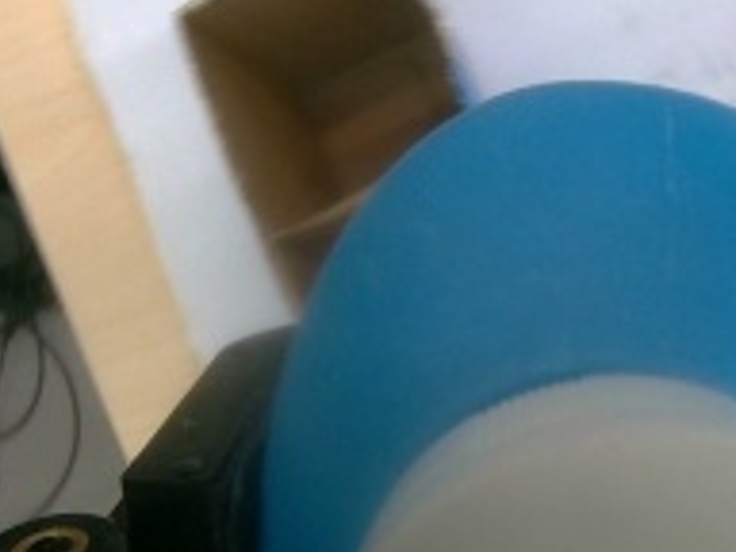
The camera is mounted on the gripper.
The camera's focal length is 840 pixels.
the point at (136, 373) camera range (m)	0.569
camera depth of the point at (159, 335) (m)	0.563
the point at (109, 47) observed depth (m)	0.559
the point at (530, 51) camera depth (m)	0.479
